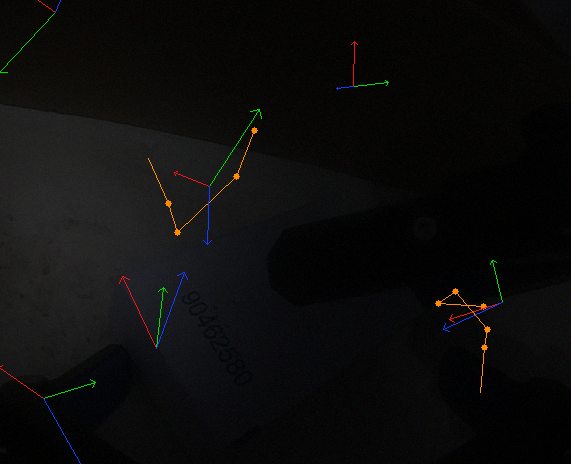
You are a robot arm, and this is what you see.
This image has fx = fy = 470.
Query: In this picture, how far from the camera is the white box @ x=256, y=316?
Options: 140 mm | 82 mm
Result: 140 mm
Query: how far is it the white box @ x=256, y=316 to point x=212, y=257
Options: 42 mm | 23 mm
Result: 23 mm
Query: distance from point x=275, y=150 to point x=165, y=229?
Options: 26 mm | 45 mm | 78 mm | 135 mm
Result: 78 mm
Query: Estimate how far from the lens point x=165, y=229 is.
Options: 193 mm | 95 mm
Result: 193 mm
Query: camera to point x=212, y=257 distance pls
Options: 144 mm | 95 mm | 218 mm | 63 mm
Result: 144 mm
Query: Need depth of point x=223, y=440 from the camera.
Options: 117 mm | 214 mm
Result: 117 mm
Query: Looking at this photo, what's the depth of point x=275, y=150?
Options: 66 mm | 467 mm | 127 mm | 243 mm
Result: 243 mm
